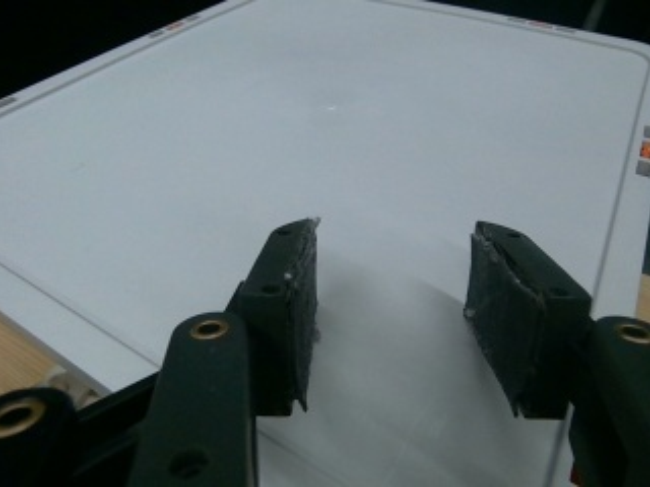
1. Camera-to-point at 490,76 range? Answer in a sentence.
The depth of the point at 490,76 is 7.6 inches.
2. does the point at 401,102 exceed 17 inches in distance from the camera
No
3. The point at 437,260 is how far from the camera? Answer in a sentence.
In this image, the depth of the point at 437,260 is roughly 4.8 inches.
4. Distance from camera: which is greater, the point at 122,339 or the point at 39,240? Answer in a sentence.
When the point at 122,339 and the point at 39,240 are compared by camera distance, the farther is the point at 39,240.
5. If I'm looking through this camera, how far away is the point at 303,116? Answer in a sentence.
The z-distance from the camera to the point at 303,116 is 6.8 inches.
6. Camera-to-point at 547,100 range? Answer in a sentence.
The estimated depth of the point at 547,100 from the camera is 7.0 inches.
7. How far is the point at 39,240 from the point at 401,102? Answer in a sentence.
distance from the point at 39,240 to the point at 401,102 is roughly 5.3 inches
